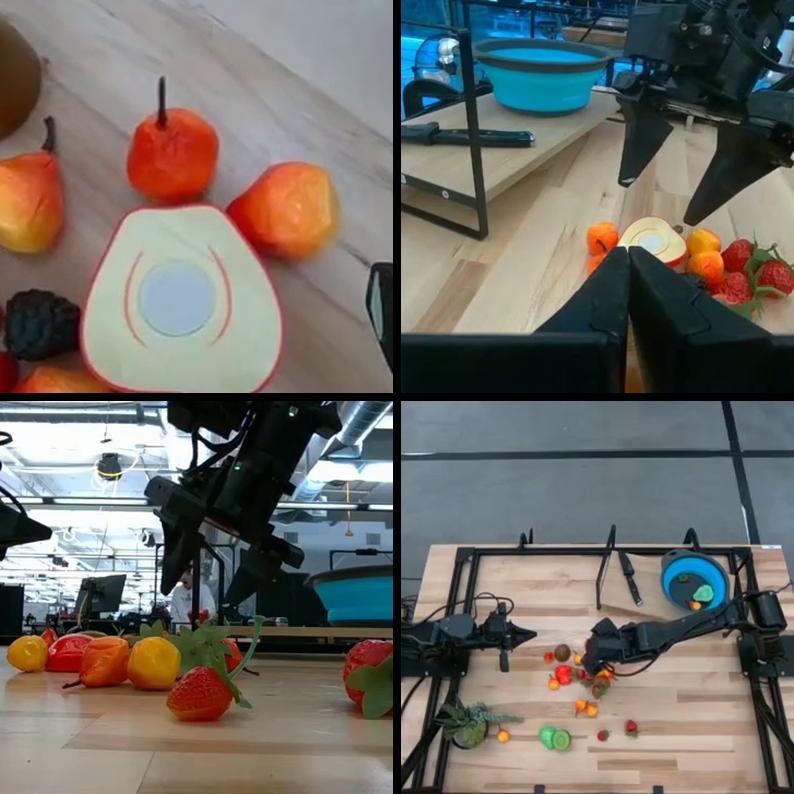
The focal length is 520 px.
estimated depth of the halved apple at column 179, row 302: 15 cm
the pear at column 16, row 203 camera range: 15 cm
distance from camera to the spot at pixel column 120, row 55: 19 cm
